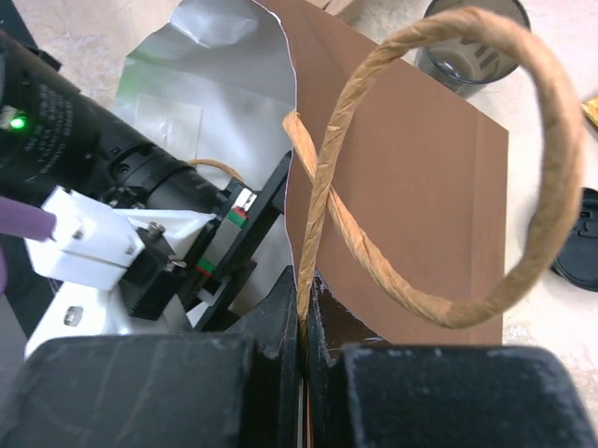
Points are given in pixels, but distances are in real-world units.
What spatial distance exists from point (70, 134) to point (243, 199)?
0.073 metres

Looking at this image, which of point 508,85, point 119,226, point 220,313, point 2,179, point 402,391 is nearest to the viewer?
point 402,391

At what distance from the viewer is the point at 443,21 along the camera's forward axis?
0.068 meters

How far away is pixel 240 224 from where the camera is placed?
0.488 feet

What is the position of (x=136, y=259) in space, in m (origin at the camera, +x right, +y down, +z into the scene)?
(-0.044, 0.008, 0.095)

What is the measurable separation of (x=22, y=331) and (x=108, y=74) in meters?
0.289

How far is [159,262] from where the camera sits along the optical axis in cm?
9.5

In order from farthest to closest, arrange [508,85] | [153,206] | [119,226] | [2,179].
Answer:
[508,85] > [153,206] > [2,179] > [119,226]

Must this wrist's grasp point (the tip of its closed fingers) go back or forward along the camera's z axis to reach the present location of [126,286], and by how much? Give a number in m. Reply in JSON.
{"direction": "back", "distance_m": 0.053}

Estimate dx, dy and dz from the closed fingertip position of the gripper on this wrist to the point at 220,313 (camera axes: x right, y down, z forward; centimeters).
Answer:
(-4.8, 3.1, 6.4)

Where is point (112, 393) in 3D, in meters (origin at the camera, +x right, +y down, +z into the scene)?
(-0.016, 0.014, 0.031)

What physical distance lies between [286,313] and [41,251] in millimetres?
58

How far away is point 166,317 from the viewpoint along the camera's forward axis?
0.102m

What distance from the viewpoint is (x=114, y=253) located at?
0.089 metres

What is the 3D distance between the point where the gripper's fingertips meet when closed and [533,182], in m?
0.340

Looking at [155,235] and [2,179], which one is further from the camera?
[2,179]

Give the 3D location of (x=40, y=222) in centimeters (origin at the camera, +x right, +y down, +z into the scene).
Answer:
(-5.8, -0.2, 7.9)

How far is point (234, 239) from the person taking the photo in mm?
149

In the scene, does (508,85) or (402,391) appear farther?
(508,85)

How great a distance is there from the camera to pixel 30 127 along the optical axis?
12.4 cm

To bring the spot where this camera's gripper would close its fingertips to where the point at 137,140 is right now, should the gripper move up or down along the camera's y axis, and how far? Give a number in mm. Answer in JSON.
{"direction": "up", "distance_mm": 63}

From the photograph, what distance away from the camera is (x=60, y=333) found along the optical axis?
10.1 centimetres

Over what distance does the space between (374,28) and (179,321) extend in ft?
1.305

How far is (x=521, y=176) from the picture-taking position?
382 mm

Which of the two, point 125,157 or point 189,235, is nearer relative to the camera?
point 189,235

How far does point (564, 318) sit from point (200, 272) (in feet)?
1.260

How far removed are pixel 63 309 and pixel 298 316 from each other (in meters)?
0.067
